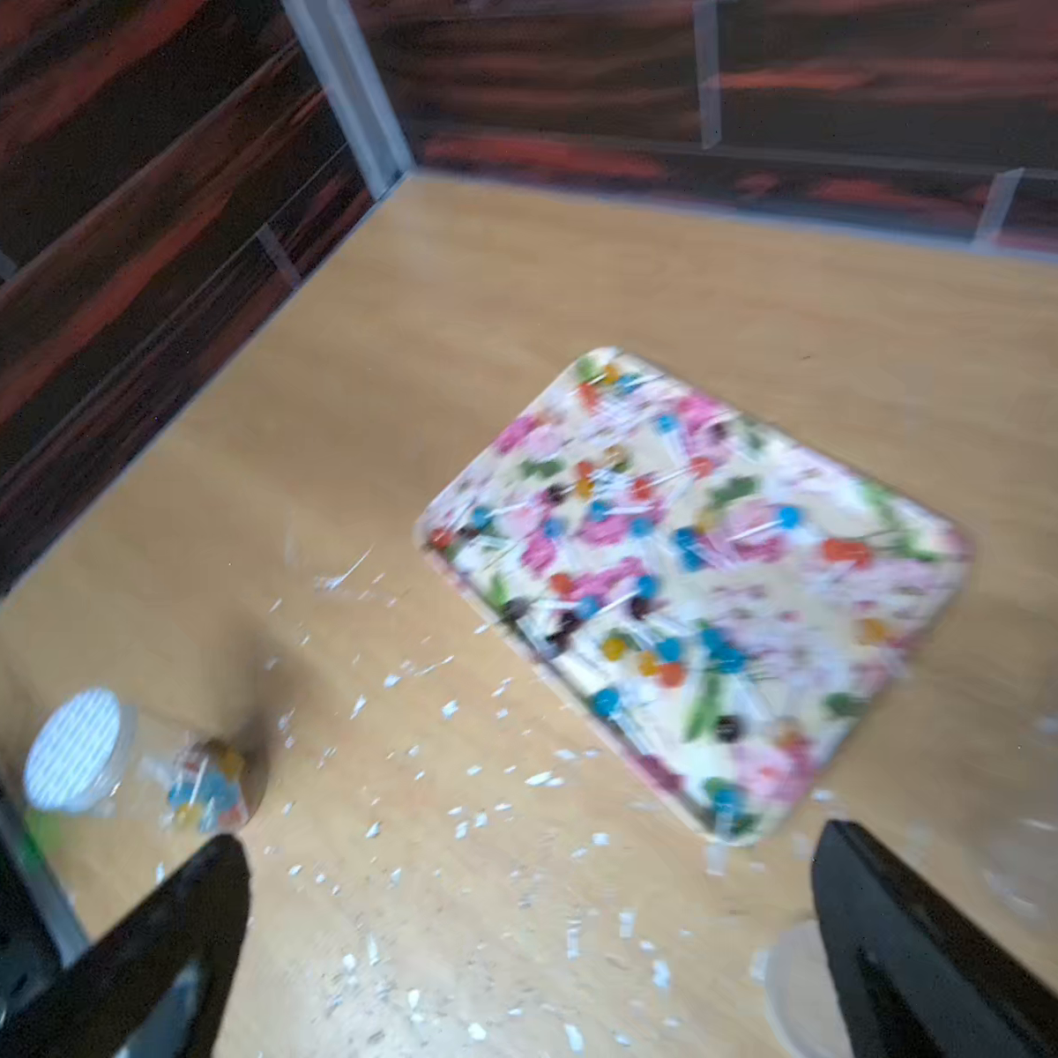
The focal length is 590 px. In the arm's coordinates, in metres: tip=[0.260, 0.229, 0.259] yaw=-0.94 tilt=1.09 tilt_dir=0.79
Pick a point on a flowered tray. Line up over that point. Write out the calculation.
Flowered tray: at (707, 578)
Where the gripper would land: (665, 931)
Offset right in the picture ≈ 0.047 m
Offset up in the picture ≈ 0.175 m
Picture right, in the arm's axes = (cos(yaw), sin(yaw)) = (cos(-0.94), sin(-0.94)) = (0.590, -0.808)
Picture up, in the arm's axes = (-sin(yaw), cos(yaw)) = (0.808, 0.590)
Move = offset right × picture right + offset up × picture up = 0.047 × (0.590, -0.808) + 0.175 × (0.808, 0.590) = (0.169, 0.065) m
Target = tip + move = (0.260, 0.229) + (0.169, 0.065) = (0.429, 0.294) m
Distance to move = √(0.169² + 0.065²) = 0.181 m
Lined up to begin with (within 0.02 m)? 0.181 ≥ 0.02, so no
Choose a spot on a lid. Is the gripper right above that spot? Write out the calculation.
Lid: at (72, 751)
Where the gripper would land: (665, 931)
Offset right in the picture ≈ -0.282 m
Offset up in the picture ≈ 0.068 m
Picture right, in the arm's axes = (cos(yaw), sin(yaw)) = (cos(-0.94), sin(-0.94)) = (0.590, -0.808)
Picture up, in the arm's axes = (-sin(yaw), cos(yaw)) = (0.808, 0.590)
Move = offset right × picture right + offset up × picture up = -0.282 × (0.590, -0.808) + 0.068 × (0.808, 0.590) = (-0.111, 0.268) m
Target = tip + move = (0.260, 0.229) + (-0.111, 0.268) = (0.149, 0.497) m
Distance to move = √((-0.111)² + 0.268²) = 0.290 m
Lined up (within 0.02 m)? 0.290 ≥ 0.02, so no
